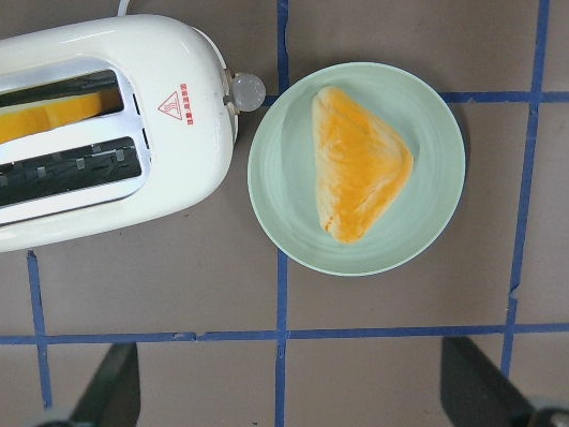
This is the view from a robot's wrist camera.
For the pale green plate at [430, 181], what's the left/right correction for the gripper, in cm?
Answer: 15.6 cm right.
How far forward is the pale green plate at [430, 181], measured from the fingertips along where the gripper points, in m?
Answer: 0.308 m.
